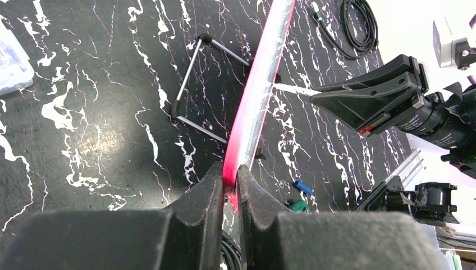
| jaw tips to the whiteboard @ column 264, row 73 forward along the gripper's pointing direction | 2.4 cm. |
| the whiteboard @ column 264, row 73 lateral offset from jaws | Right 1.8 cm. |
